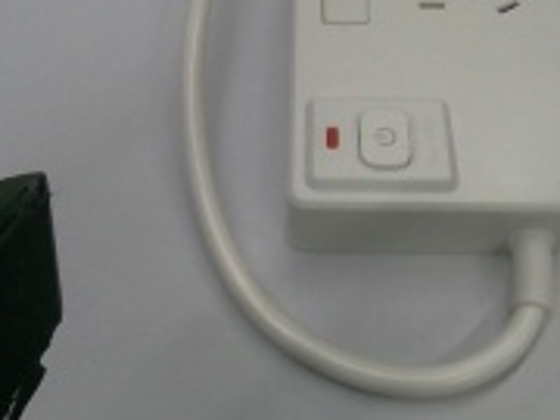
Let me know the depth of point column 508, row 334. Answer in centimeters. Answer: 16.9 cm
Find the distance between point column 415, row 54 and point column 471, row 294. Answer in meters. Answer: 0.070 m
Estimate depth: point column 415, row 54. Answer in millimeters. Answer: 194 mm
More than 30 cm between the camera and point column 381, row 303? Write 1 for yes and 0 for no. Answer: 0
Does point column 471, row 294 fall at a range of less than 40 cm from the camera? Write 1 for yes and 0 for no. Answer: 1
